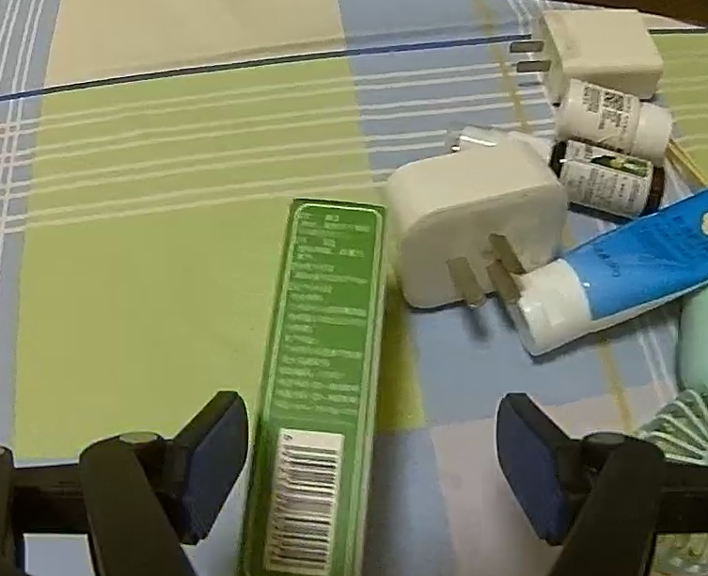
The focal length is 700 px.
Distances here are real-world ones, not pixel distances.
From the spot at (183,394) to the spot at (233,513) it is 1.8 inches.
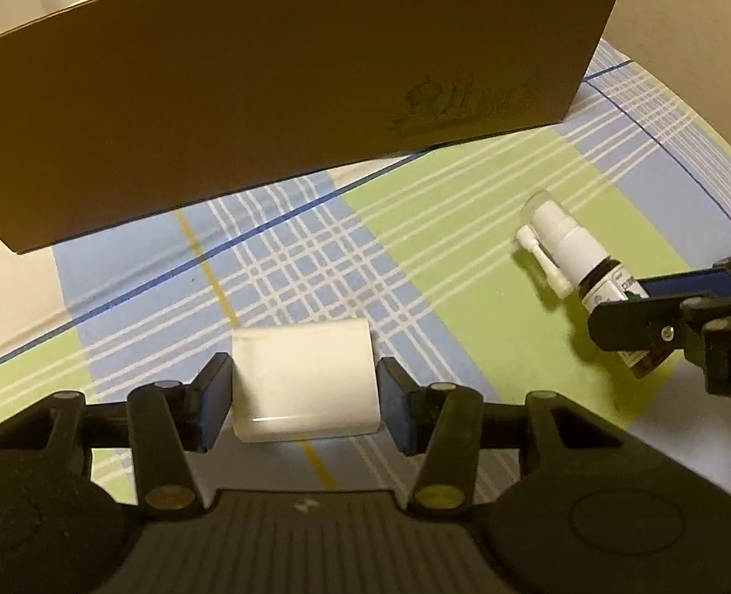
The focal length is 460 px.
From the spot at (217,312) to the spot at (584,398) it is 6.6 inches.
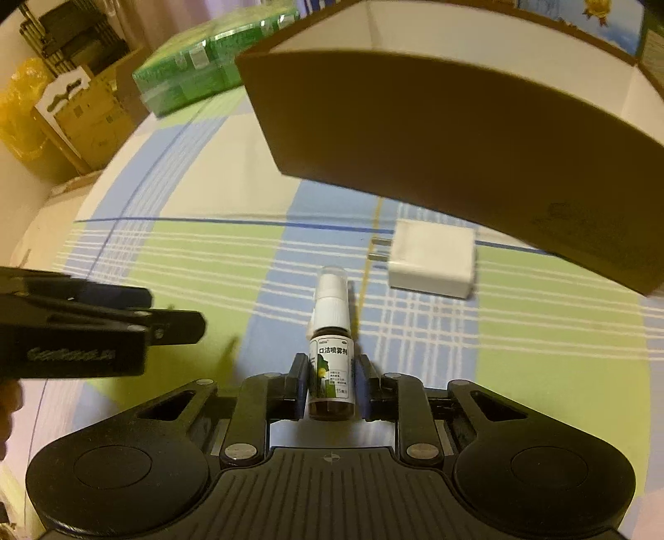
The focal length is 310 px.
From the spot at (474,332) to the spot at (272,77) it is 8.1 inches.
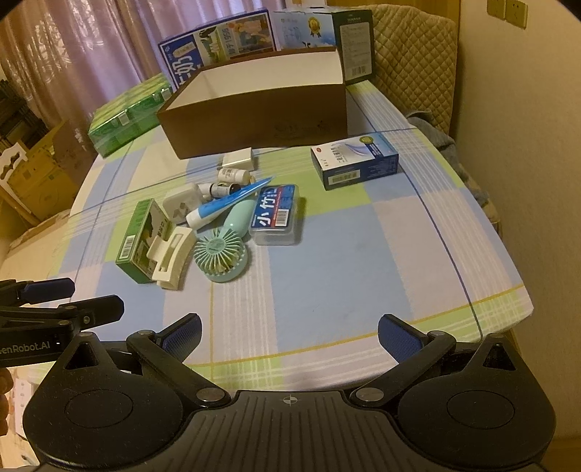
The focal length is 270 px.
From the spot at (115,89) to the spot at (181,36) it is 49.4 inches.
